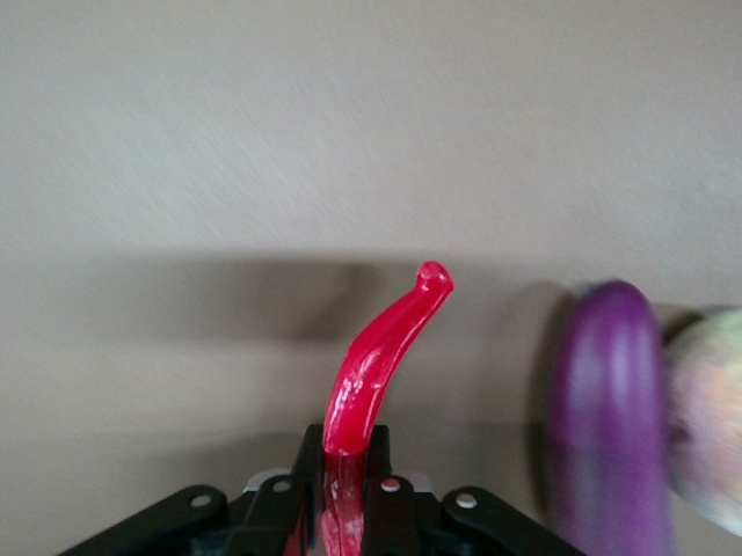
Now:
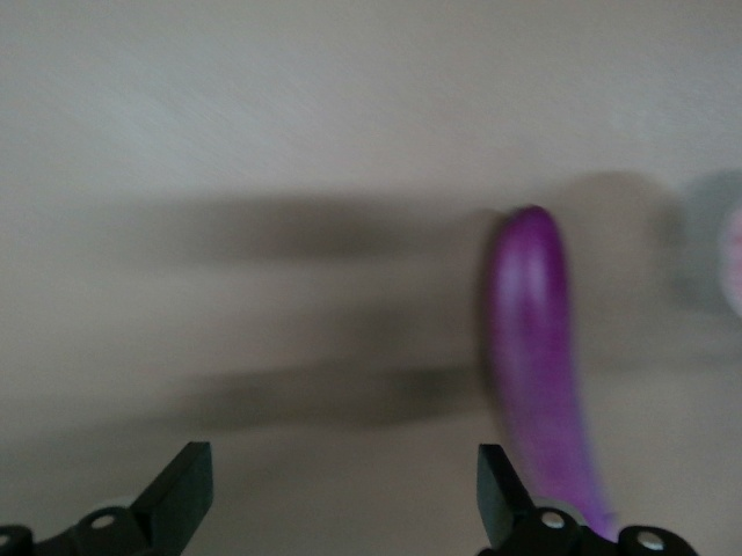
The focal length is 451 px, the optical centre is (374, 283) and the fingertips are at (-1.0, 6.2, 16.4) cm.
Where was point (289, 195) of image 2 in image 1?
[312, 250]
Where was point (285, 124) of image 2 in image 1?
[314, 161]
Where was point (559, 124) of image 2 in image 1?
[649, 185]
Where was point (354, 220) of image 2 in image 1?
[391, 284]
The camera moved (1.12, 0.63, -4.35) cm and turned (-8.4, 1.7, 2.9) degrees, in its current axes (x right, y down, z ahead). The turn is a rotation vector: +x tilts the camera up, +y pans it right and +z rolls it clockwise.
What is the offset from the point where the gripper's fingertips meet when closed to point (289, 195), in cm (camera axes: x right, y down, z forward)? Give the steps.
Match in image 1: (312, 250)
Lens distortion: small
Corrected for the turn = (312, 250) rotated by (8.4, -1.7, -2.9) degrees = (293, 186)
Disparity in y = 186 - 195 = -9 px, too small to triangulate
Depth by eye ≈ 19.5 cm
Right of the camera = (x - centre x) · depth / focal length = (289 - 374) · 19.5 / 451 = -3.7 cm
Down from the camera = (y - centre y) · depth / focal length = (195 - 283) · 19.5 / 451 = -3.8 cm
Offset = (right, down, depth) - fingertips = (-3.7, -3.8, 19.5) - (-1.0, 6.2, 16.4) = (-2.7, -10.0, 3.1) cm
Is that point where the fingertips would close? no
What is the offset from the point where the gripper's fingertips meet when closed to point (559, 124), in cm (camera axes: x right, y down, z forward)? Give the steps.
Match in image 1: (649, 185)
Lens distortion: small
Corrected for the turn = (649, 185) rotated by (8.4, -1.7, -2.9) degrees = (636, 101)
Disparity in x = 636 - 559 = 77 px
Pixels from centre = 636 - 374 = 262 px
Depth = (focal length · move right - pixels from centre · move ahead) / disparity = (451 · 1.12 - 262 · (-4.35)) / 77 = (505.12 - (-1139.7)) / 77 = 1644.82 / 77 = 21.4 cm
Right of the camera = (x - centre x) · depth / focal length = (559 - 374) · 21.4 / 451 = 8.8 cm
Down from the camera = (y - centre y) · depth / focal length = (124 - 283) · 21.4 / 451 = -7.5 cm
Offset = (right, down, depth) - fingertips = (8.8, -7.5, 21.4) - (-1.0, 6.2, 16.4) = (9.8, -13.7, 5.0) cm
Is that point where the fingertips would close? no
